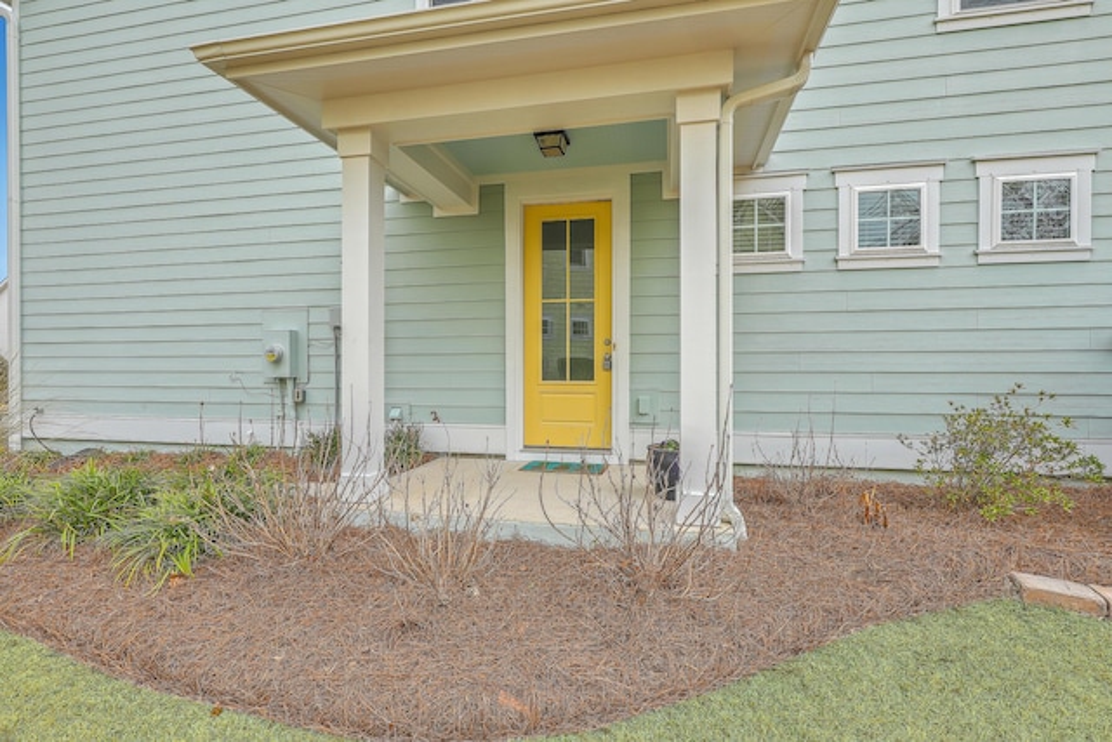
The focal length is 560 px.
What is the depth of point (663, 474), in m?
3.47
